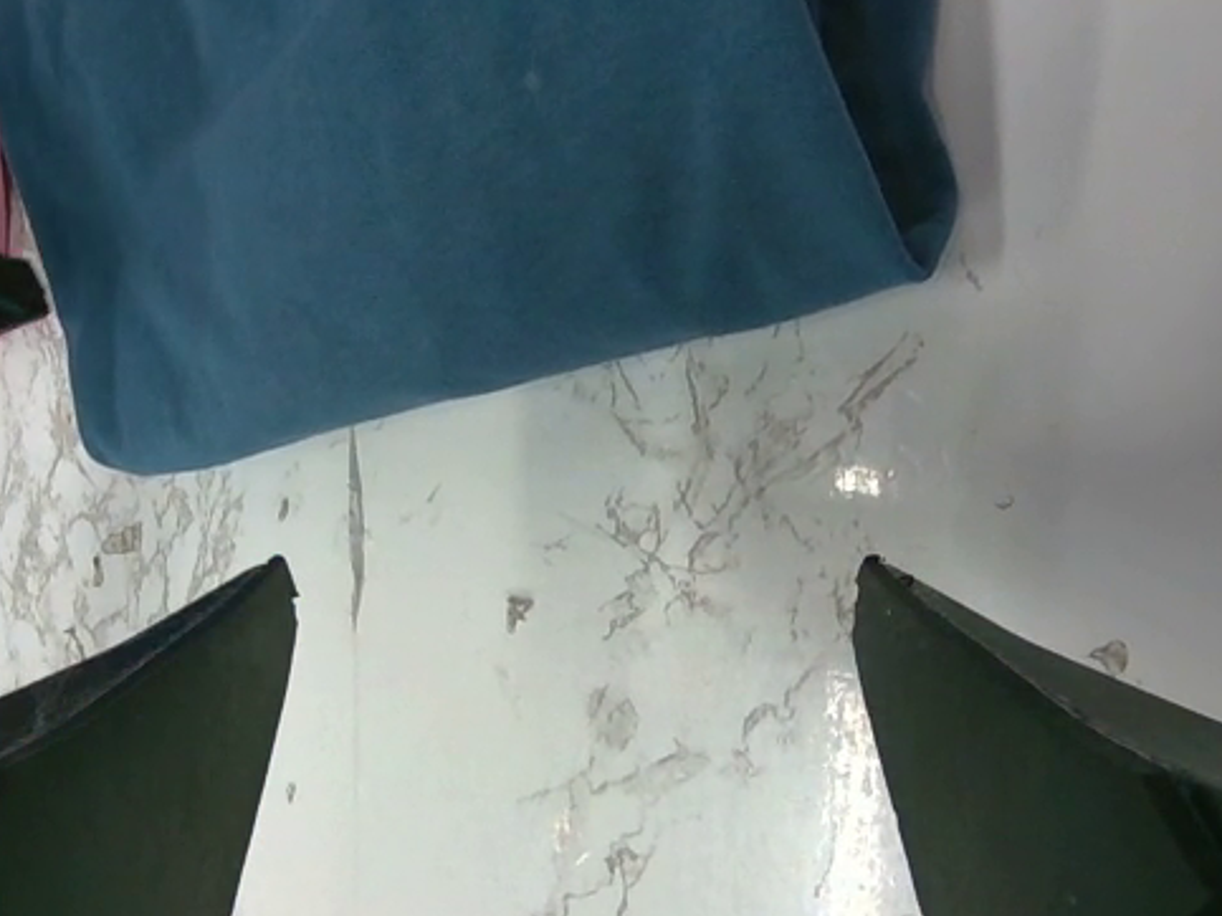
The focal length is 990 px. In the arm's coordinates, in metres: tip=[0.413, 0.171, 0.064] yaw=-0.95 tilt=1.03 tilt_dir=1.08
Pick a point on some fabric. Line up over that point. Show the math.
Fabric: at (378, 127)
Going straight down, the gripper lands at: (729, 563)
Error right in the picture ~ -0.045 m
Error up in the picture ~ 0.080 m
Picture right, in the arm's axes = (cos(yaw), sin(yaw)) = (cos(-0.95), sin(-0.95)) = (0.582, -0.813)
Picture up, in the arm's axes = (-sin(yaw), cos(yaw)) = (0.813, 0.582)
Move = error right * picture right + error up * picture up = -0.045 * (0.582, -0.813) + 0.080 * (0.813, 0.582) = (0.039, 0.083) m
Goal = tip + move = (0.413, 0.171) + (0.039, 0.083) = (0.452, 0.254) m
Distance to move = sqrt(0.039**2 + 0.083**2) = 0.092 m
Already lined up (within 0.02 m)? 0.092 >= 0.02, so no
